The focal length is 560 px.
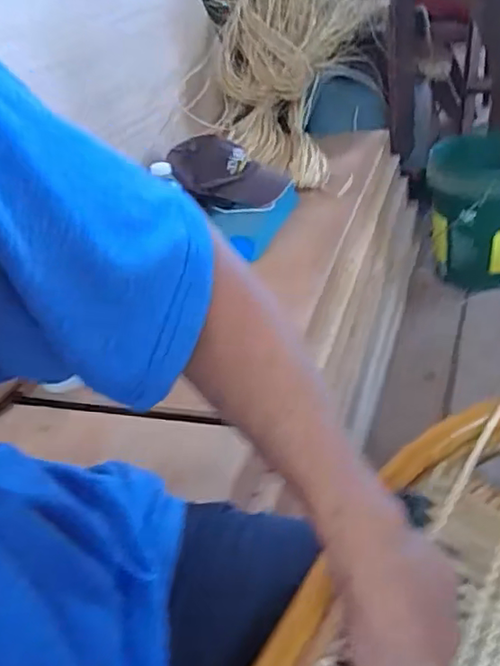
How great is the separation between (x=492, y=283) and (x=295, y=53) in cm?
76.4

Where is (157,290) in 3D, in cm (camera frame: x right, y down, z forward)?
(-4.0, -2.1, 28.7)

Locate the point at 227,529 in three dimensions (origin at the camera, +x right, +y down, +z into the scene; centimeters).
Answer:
(-1.2, 16.4, 47.8)

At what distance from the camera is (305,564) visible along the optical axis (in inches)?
17.18

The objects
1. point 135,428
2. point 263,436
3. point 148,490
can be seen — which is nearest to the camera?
point 263,436

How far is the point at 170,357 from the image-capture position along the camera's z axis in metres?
0.301

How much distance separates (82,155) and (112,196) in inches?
0.84

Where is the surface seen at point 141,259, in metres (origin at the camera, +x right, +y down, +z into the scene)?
(-0.047, -0.035, 0.279)

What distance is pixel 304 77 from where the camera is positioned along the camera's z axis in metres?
1.335

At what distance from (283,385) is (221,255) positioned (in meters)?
0.087

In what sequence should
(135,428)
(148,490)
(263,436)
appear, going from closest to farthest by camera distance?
(263,436) → (148,490) → (135,428)

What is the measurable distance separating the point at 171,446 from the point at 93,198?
0.490 m

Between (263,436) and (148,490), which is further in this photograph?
(148,490)

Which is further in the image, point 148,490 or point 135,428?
point 135,428

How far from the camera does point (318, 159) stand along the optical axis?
4.159ft

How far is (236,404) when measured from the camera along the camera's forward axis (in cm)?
34.6

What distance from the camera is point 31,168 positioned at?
23.5 centimetres

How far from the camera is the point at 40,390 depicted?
853 mm

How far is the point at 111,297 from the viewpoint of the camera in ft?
0.875

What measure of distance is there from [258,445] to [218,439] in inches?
14.50

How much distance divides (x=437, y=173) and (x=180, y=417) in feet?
2.951

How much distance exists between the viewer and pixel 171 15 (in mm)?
1363
